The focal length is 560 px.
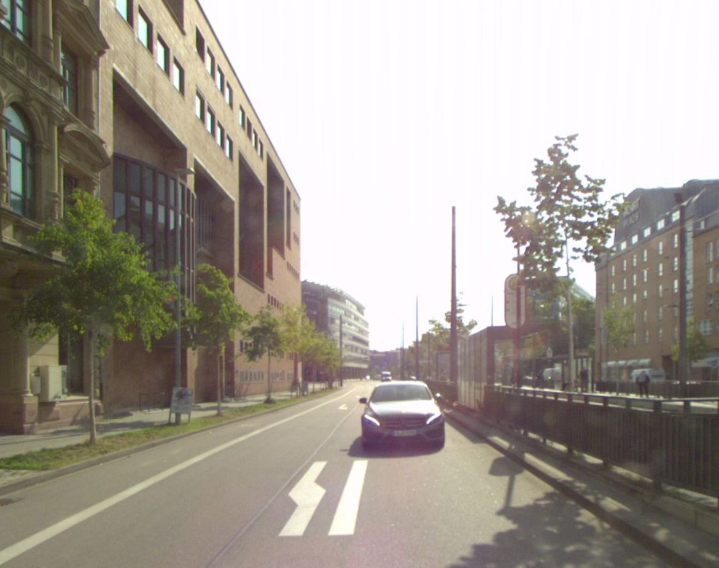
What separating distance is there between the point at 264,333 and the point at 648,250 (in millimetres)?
62286

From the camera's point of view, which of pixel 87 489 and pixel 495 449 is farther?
pixel 495 449

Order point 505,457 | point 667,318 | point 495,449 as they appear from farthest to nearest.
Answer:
1. point 667,318
2. point 495,449
3. point 505,457

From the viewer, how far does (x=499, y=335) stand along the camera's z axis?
17.3 metres

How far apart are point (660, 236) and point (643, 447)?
76.1 metres

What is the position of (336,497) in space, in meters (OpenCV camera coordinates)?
(-0.32, 3.00, 7.50)

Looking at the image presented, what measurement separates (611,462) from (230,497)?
17.3ft

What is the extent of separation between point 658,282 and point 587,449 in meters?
73.7

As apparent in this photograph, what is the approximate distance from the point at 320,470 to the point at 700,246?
65.9 m

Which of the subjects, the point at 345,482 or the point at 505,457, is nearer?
the point at 345,482

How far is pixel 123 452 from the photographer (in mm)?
12727

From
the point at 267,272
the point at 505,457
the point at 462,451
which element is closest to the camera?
the point at 505,457

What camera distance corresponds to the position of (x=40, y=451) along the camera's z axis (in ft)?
41.4

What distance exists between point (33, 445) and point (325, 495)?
30.7ft

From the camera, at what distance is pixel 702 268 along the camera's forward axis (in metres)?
61.9

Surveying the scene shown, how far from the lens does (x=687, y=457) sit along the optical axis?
16.0ft

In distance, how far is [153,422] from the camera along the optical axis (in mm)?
19637

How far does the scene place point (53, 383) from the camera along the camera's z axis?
16.3 meters

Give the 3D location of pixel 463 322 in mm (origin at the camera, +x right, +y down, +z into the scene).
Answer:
(5947, 2233, 31376)

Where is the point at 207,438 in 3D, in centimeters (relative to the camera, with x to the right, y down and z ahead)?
(-442, 457, 1605)

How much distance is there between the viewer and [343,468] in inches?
388

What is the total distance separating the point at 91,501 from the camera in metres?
8.08
